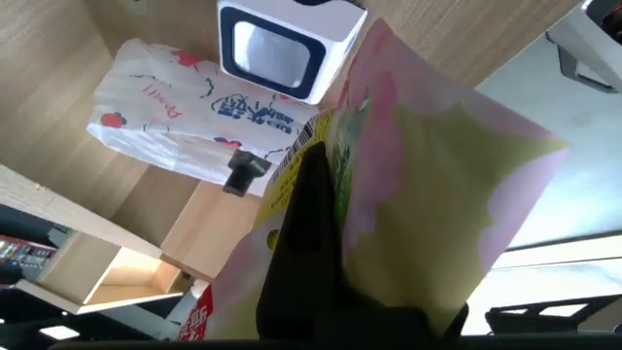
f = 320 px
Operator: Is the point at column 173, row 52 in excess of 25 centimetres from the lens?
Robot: Yes.
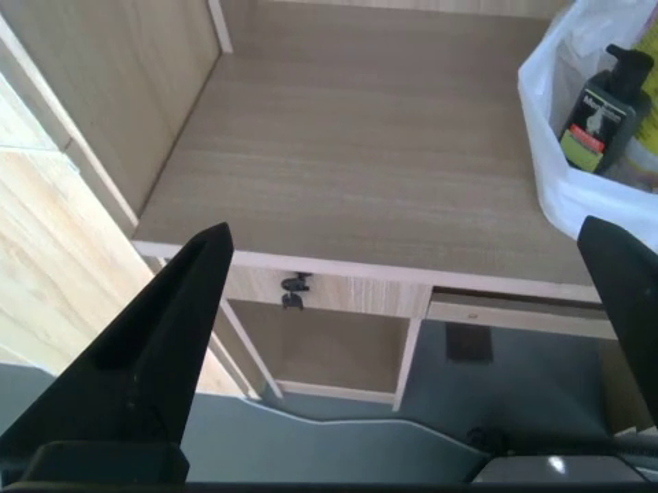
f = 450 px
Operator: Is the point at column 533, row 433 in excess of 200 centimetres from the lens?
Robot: No.
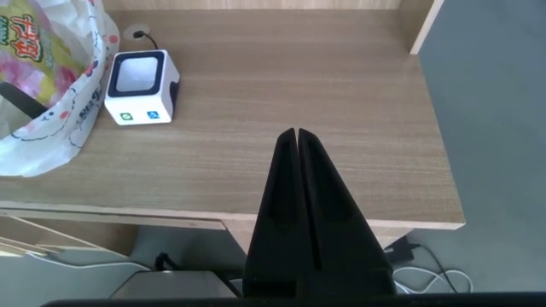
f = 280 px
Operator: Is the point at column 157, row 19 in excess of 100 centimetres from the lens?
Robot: No.
